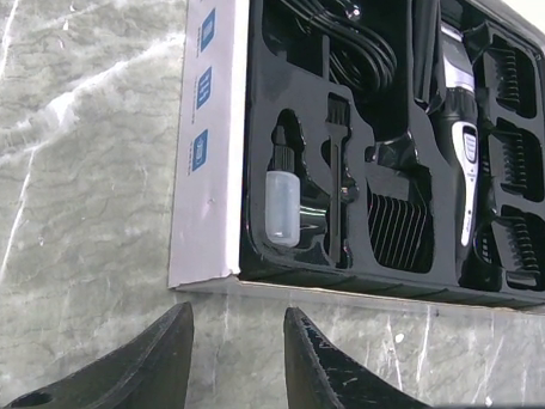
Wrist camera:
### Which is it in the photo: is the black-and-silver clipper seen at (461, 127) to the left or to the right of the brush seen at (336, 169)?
right

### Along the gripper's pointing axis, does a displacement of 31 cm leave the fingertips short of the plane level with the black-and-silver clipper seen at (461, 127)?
nope

